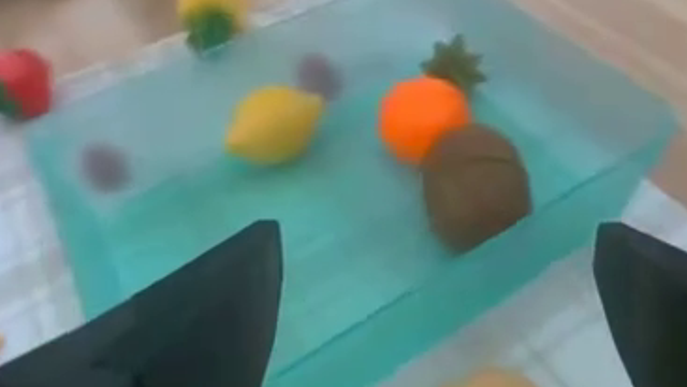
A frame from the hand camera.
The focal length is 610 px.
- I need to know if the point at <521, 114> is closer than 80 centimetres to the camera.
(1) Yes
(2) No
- 1
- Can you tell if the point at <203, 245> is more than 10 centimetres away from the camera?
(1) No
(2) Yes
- 2
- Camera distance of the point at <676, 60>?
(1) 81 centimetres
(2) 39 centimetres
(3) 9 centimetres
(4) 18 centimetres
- 2
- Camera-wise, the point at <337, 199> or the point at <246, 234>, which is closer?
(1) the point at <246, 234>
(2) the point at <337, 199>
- 1
